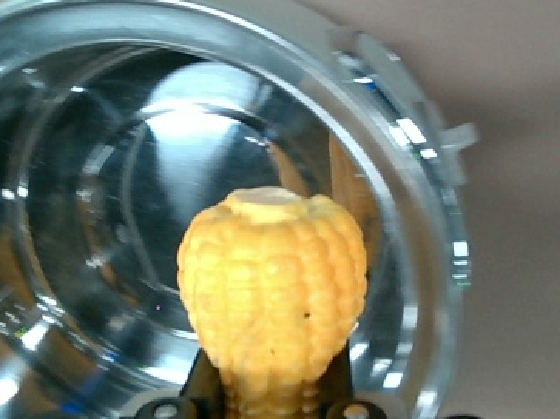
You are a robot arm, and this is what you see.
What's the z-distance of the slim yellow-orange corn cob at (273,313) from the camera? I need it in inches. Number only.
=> 5.0
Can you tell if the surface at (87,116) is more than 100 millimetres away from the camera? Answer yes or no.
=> Yes.
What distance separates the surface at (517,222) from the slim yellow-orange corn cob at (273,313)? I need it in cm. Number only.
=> 24.9
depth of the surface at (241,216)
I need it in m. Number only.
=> 0.135
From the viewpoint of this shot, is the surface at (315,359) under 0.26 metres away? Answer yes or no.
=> Yes.
